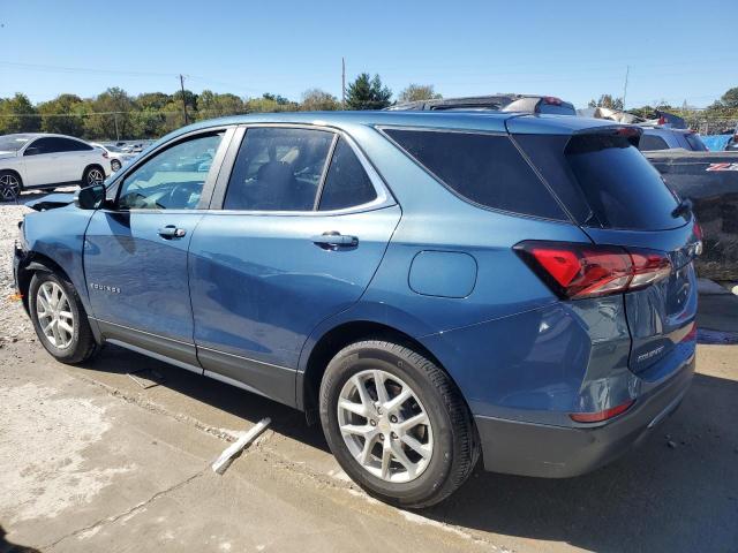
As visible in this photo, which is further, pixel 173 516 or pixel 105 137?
pixel 105 137

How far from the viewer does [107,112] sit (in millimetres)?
76375

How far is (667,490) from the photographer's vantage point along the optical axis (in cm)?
292

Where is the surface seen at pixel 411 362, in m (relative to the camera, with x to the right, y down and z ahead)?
(0.18, 0.37, 2.51)

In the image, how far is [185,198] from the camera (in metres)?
3.60

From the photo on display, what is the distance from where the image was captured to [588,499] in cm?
285

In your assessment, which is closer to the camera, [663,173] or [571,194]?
[571,194]

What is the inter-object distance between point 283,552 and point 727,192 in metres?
5.92

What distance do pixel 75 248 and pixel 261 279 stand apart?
1.87m

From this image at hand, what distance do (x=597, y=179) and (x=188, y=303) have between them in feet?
7.60

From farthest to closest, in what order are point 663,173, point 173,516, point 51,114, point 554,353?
point 51,114 > point 663,173 > point 173,516 > point 554,353

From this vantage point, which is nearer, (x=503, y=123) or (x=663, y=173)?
(x=503, y=123)

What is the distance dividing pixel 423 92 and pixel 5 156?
65.4 m

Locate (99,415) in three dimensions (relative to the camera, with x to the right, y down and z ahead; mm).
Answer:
(-1739, 897, 3762)

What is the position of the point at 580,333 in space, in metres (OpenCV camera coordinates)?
(0.79, 0.21, 2.16)

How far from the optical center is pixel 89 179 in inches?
658

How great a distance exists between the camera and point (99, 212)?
13.1 ft

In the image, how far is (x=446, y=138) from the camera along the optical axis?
2.61 m

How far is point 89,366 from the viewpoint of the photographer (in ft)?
14.9

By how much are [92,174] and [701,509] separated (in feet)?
57.2

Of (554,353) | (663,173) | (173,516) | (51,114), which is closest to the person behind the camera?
(554,353)

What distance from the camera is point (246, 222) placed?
314 cm

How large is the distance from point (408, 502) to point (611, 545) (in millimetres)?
895
